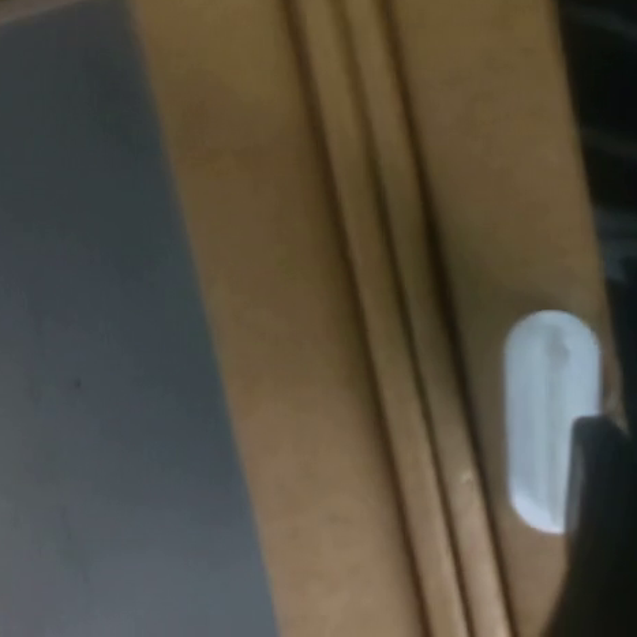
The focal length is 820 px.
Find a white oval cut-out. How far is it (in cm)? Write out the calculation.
Location: (549, 419)
Opposite edges: (552, 310), (552, 534)
Size in the image = 534 - 310 = 224 px
Real size: about 4.1 cm
Depth = focal length * real size / size in the image = 820 * 4.1 / 224 = 15.0 cm
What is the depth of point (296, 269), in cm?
14.4
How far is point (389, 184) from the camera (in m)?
0.144
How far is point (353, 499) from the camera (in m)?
0.149
